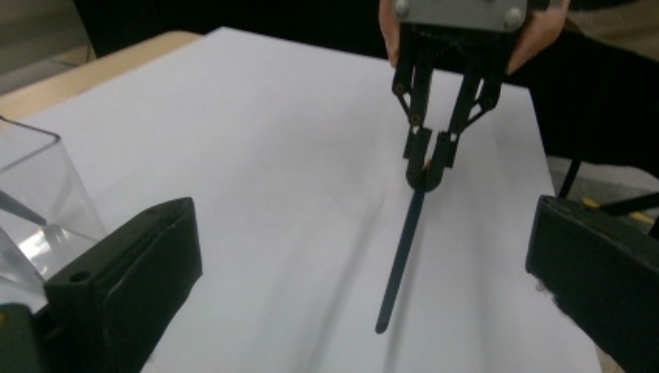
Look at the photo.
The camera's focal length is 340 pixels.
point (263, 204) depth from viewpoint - 266mm
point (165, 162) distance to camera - 294mm
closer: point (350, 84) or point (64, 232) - Point (64, 232)
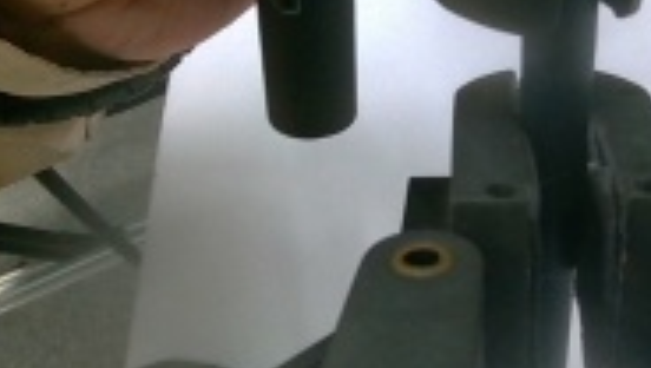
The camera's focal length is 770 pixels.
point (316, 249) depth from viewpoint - 301mm
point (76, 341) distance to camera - 1383mm
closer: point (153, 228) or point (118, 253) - Point (153, 228)
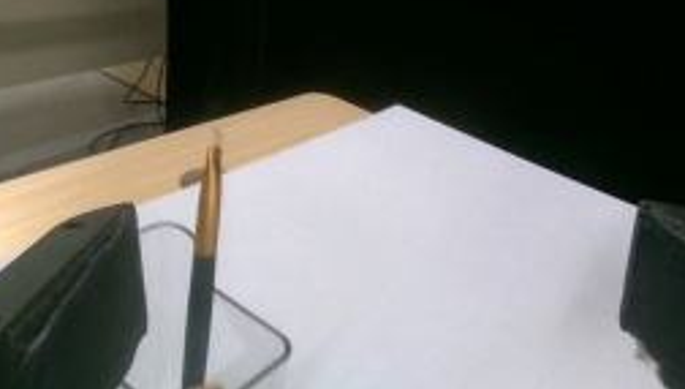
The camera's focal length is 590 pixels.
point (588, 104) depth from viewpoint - 1124mm
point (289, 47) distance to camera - 1482mm
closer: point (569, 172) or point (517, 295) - Point (517, 295)
